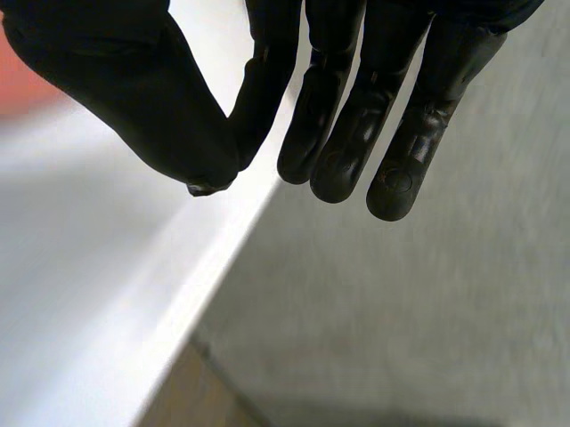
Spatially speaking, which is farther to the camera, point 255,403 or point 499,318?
point 255,403

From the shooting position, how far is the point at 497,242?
0.685m

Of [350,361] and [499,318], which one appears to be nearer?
[499,318]

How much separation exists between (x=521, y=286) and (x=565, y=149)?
0.985ft

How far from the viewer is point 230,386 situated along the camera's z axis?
4.021 ft

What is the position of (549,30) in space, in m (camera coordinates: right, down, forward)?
(0.383, -0.257, 0.497)

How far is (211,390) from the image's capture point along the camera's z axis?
1.151m

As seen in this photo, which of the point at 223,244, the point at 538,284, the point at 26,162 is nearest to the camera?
the point at 26,162

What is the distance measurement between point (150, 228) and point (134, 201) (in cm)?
2.3

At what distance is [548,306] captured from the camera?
728 millimetres

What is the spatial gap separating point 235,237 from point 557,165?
569 mm

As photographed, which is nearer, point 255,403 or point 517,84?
point 517,84

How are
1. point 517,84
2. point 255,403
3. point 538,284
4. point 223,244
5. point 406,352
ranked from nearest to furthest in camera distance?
point 223,244, point 517,84, point 538,284, point 406,352, point 255,403

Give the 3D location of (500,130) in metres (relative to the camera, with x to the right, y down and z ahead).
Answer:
(0.364, -0.134, 0.581)

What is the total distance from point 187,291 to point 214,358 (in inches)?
39.56

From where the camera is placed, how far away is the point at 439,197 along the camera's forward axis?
669 mm

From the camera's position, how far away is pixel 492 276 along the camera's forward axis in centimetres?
72.7

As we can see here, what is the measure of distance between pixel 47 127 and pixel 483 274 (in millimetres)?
789

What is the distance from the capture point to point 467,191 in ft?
2.131

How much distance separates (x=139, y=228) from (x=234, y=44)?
0.348 meters

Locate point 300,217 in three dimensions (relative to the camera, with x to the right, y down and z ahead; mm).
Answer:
(41, 15, 781)

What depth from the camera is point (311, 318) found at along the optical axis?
0.943m

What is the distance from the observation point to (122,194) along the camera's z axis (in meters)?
0.249
